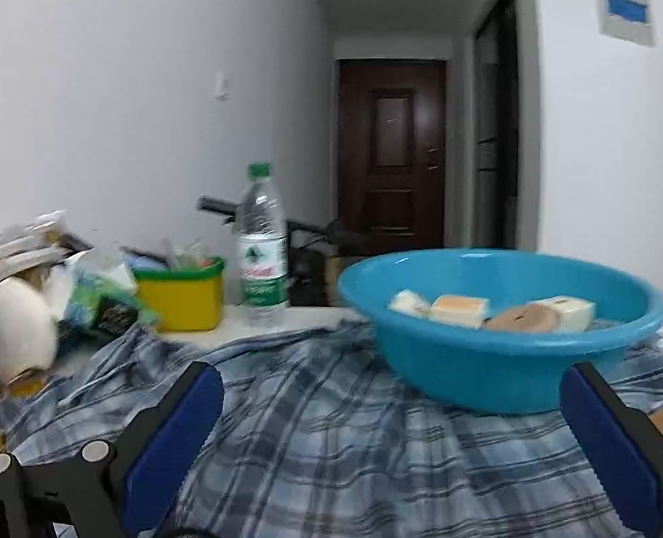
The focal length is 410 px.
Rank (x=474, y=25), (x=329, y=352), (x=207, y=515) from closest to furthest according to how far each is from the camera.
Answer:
(x=207, y=515)
(x=329, y=352)
(x=474, y=25)

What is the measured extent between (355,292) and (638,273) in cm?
179.8

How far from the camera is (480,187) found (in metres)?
3.023

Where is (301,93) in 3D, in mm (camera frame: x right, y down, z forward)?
(-241, -1222, 2643)

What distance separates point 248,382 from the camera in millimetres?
354

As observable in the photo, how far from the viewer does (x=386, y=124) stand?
13.524 ft

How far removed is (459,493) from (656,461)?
19.0 centimetres

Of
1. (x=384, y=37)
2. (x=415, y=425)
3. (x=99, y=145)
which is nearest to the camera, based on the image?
(x=415, y=425)

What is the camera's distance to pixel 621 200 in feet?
4.709

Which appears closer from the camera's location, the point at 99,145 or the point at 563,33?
the point at 99,145

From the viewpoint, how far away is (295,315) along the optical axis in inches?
23.75

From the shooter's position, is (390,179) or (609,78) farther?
(390,179)

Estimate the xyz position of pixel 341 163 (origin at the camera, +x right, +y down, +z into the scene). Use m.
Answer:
(0.093, -1.144, 4.295)

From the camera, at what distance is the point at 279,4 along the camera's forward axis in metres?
1.897

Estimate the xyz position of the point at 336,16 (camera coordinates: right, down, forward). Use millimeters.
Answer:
(-34, -2429, 3372)

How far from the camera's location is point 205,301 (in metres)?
0.523

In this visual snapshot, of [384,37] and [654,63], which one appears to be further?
[384,37]

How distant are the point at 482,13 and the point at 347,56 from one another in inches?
75.35

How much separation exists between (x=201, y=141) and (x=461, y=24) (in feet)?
10.201

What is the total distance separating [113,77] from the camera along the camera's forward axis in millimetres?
746

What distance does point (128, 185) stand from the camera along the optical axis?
875mm

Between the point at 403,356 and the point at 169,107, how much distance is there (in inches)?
39.92

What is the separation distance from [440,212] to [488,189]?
1434mm
